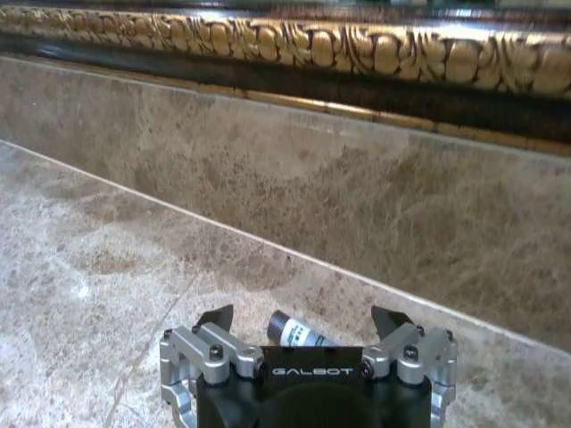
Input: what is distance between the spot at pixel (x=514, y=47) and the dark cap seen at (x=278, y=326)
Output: 20.3 centimetres
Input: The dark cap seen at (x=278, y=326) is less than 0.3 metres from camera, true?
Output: Yep
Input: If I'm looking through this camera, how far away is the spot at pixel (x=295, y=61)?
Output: 19.2 centimetres
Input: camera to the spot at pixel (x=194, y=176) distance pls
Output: 32.4 centimetres
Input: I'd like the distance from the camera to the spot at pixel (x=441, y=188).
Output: 20.4 centimetres
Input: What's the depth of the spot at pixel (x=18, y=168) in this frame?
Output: 46.7 centimetres
